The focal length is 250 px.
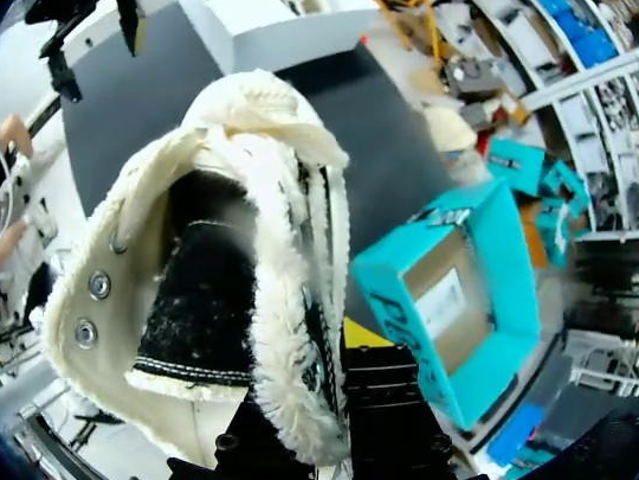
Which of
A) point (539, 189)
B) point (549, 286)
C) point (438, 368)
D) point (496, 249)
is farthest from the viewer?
point (549, 286)

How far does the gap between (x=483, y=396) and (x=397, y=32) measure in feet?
7.159

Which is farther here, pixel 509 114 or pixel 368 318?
pixel 509 114

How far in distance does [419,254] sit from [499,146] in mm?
1489

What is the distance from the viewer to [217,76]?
0.370 meters

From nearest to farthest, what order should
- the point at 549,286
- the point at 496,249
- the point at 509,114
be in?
1. the point at 496,249
2. the point at 509,114
3. the point at 549,286

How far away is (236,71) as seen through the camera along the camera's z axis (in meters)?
0.332

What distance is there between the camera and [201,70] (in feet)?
1.189

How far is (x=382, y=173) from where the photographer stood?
0.452 m

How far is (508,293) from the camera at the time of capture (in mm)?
435

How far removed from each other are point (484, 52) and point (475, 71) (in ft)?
1.536

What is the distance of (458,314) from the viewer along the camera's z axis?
1.614ft

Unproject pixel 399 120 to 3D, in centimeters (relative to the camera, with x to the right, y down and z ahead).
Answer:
(16.5, -25.2, 46.8)

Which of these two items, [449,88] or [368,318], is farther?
[449,88]

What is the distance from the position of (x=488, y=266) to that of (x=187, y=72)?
74.3 cm

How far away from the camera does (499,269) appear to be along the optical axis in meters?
0.435

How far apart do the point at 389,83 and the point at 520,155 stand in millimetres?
1183

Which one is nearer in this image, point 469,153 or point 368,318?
point 368,318

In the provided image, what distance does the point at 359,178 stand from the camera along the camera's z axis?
43.8 centimetres

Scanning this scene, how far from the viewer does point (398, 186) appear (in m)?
0.460

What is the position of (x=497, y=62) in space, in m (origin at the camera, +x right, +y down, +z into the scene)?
(1.392, -1.416, 1.231)

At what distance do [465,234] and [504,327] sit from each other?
0.896 feet

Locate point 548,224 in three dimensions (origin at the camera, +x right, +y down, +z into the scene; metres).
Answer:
(1.235, -0.073, 0.935)
